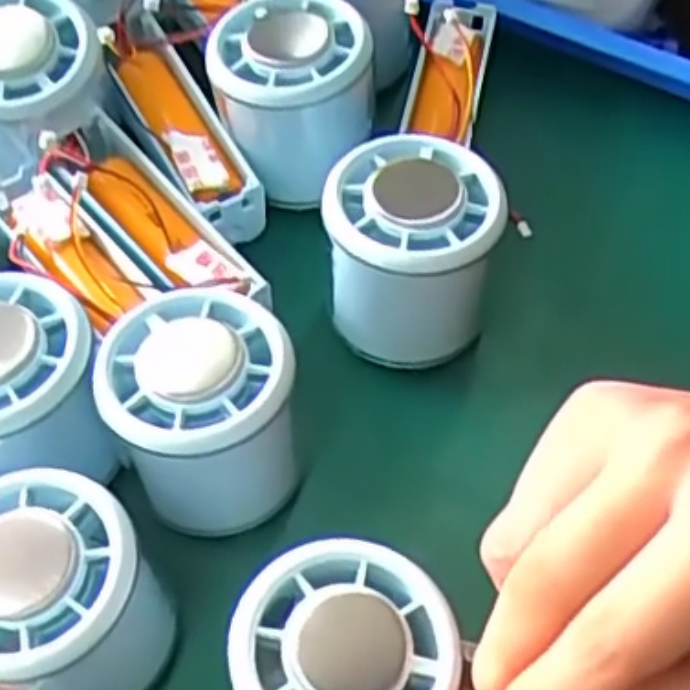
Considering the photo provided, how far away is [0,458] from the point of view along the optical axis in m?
0.307

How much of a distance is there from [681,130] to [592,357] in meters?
0.175

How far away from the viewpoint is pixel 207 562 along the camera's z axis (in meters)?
0.328

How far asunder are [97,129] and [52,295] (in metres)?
0.090

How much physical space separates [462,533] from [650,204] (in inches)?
9.66

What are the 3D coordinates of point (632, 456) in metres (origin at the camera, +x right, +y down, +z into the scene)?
(0.067, 0.026, 0.241)

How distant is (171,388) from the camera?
295 millimetres

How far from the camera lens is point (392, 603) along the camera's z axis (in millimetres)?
264

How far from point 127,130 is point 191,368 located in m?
0.121

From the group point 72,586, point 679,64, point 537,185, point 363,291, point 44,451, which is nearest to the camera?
point 72,586

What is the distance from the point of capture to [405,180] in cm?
33.4

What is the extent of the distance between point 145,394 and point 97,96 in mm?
136

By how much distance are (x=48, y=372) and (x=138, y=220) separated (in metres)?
0.082

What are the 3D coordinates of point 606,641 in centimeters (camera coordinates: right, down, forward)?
(5.7, 6.4, 22.2)

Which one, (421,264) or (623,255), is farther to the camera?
(623,255)

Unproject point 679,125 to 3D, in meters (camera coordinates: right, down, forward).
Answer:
(0.146, -0.095, 0.458)

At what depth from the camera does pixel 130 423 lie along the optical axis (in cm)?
29.0

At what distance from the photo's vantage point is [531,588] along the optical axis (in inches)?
9.25

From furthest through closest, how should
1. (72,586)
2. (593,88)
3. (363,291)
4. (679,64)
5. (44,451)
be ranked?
(593,88)
(679,64)
(363,291)
(44,451)
(72,586)

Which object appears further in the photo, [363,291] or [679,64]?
[679,64]

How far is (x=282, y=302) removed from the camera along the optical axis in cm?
38.4

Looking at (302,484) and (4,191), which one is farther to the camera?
(4,191)

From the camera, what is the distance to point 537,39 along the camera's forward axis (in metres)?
0.436
